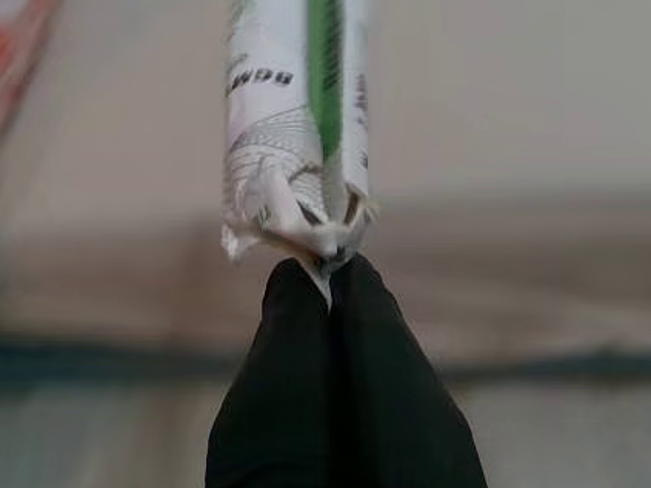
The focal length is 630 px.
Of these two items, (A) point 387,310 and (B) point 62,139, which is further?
(B) point 62,139

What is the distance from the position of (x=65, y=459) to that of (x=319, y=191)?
900 mm

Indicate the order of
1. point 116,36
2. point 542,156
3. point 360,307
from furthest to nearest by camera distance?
1. point 116,36
2. point 542,156
3. point 360,307

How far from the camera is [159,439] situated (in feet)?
2.806

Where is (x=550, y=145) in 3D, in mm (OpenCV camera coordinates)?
(147, -65, 422)

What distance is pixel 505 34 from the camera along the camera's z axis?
465 millimetres

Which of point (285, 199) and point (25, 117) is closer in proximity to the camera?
point (285, 199)

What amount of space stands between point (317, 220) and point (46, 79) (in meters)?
0.492

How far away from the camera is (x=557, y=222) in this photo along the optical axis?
0.427 metres

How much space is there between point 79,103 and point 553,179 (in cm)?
36.5

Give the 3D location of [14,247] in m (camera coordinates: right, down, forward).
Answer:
(-0.228, 0.002, 0.445)

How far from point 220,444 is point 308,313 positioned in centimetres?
2.1

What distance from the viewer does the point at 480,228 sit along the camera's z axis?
432 millimetres

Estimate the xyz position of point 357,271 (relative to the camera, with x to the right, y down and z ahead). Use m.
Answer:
(0.005, 0.004, 0.092)

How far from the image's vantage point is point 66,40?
532mm

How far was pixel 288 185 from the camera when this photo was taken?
102mm

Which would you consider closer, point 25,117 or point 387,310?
point 387,310

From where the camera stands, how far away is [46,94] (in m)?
0.502

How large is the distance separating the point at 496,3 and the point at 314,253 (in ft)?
1.473

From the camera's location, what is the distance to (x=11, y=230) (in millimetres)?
437

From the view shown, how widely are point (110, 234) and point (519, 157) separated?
0.952ft

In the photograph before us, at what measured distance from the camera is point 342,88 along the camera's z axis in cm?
11.9

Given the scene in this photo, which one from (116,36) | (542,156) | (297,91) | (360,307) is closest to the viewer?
(360,307)
